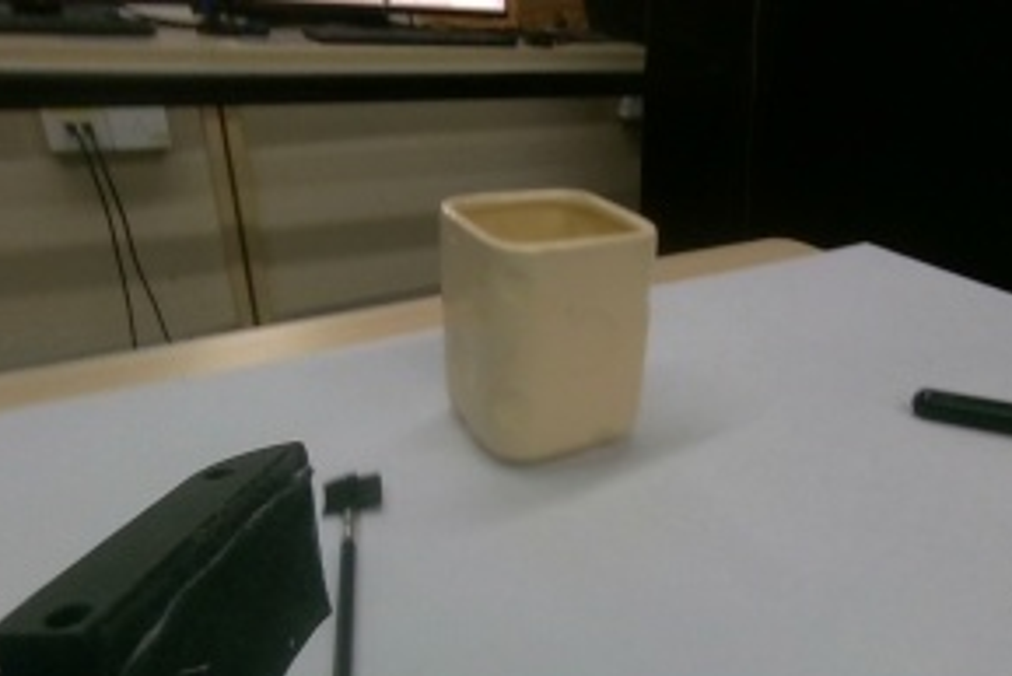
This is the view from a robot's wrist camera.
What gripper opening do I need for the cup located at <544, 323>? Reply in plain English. Maybe 94 mm.
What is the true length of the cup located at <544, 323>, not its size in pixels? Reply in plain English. Approximately 134 mm.
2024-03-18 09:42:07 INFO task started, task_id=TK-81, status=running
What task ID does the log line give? The task ID in the log line is TK-81.
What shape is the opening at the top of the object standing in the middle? Square with rounded corners
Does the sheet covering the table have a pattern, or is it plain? Plain, no pattern
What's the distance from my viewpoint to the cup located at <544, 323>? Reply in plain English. Approximately 322 mm.
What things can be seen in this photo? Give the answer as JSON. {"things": ["cup", "table", "white sheet", "black gripper part", "thin dark rod with a small block at its end", "dark green stick-like object", "wall socket", "cables", "desk", "screen"]}
